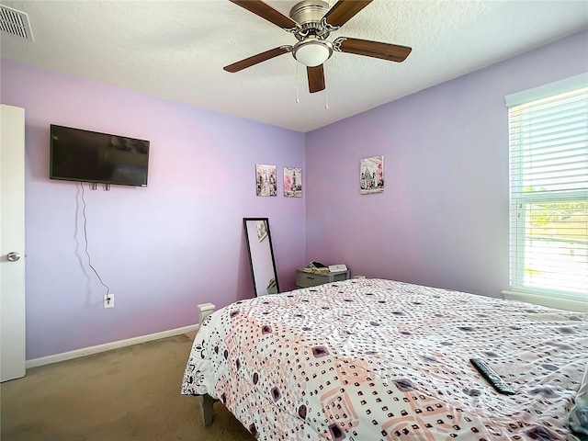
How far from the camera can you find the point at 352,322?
146cm

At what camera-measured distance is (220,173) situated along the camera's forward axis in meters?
3.40

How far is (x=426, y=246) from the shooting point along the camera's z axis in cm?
280

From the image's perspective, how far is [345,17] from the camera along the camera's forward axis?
144 centimetres

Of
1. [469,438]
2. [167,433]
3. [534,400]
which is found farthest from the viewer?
[167,433]

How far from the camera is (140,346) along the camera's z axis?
2754 millimetres

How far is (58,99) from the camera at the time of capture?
2461 millimetres

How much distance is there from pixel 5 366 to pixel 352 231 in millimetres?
3340

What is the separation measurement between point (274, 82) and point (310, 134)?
1571 mm

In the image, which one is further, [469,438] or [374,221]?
[374,221]

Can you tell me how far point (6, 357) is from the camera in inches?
84.7

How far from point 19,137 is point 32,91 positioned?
17.5 inches

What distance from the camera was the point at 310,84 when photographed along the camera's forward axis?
212 centimetres

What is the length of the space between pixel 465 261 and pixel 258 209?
2.37 meters

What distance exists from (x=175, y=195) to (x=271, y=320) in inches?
84.8

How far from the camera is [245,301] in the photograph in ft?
5.80

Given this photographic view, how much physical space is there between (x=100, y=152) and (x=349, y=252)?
282cm

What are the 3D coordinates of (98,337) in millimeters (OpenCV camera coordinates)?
(-1815, 1089, 2650)

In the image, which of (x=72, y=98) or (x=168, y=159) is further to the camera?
(x=168, y=159)

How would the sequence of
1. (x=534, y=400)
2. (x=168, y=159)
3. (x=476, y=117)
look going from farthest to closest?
(x=168, y=159)
(x=476, y=117)
(x=534, y=400)

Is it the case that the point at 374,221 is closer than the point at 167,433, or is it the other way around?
the point at 167,433

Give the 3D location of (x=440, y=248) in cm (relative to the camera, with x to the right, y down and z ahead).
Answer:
(139, 27, 270)

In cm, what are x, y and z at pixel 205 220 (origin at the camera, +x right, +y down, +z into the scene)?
(-102, 1, 329)
